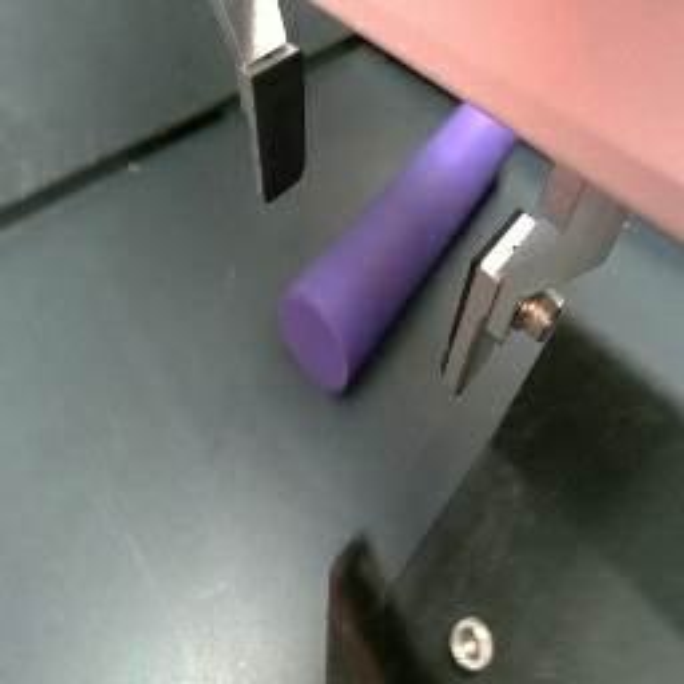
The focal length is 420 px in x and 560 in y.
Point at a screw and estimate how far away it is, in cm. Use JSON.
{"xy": [471, 642], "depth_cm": 10.8}
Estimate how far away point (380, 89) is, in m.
0.28
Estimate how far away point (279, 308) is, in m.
0.18
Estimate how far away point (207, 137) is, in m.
0.24
